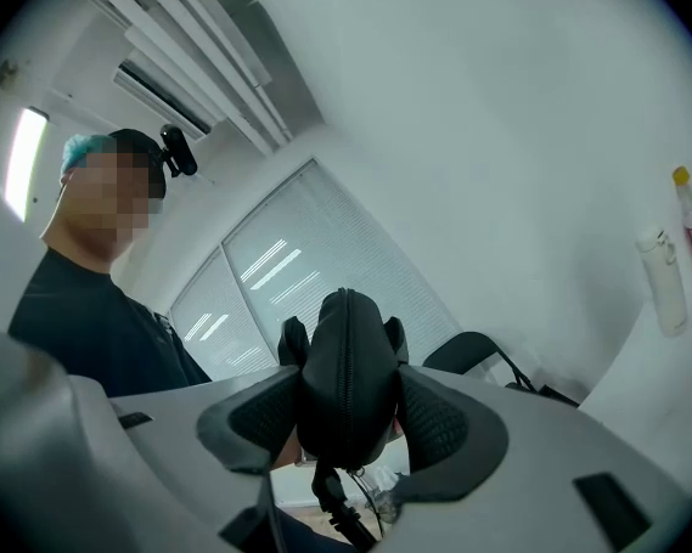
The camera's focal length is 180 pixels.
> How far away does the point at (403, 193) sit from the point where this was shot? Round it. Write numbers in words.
one hundred eleven centimetres
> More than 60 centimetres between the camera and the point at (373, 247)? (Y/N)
Y
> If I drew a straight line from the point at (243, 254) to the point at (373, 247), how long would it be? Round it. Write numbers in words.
one hundred eight centimetres
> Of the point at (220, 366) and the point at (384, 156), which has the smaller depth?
the point at (384, 156)
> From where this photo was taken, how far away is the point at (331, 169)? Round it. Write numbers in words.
one hundred thirty centimetres
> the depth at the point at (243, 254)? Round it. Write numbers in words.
one hundred forty-four centimetres
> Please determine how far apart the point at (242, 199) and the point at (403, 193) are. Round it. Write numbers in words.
one hundred forty centimetres
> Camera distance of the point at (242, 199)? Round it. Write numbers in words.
one hundred fifty-one centimetres
